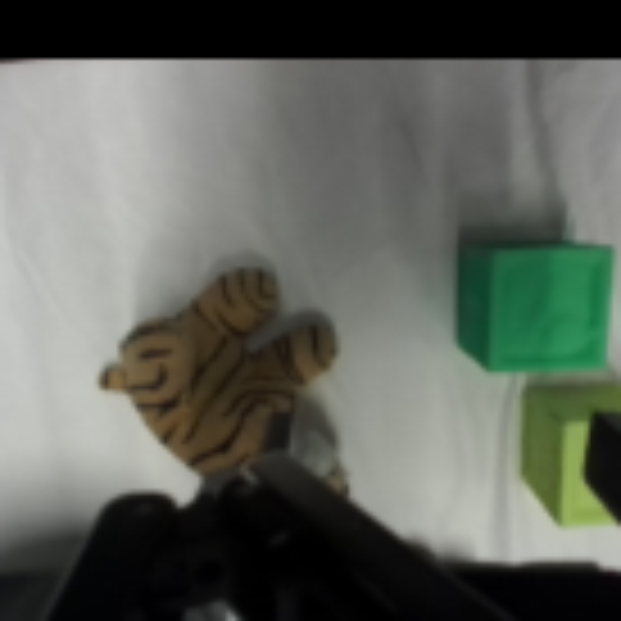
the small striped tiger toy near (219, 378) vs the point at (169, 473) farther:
the point at (169, 473)
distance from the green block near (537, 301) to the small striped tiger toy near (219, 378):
14.9 centimeters
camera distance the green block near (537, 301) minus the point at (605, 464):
10.8 centimeters
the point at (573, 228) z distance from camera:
28.7 centimeters
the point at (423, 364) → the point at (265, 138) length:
14.4 centimeters
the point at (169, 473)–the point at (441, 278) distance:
18.5 centimeters
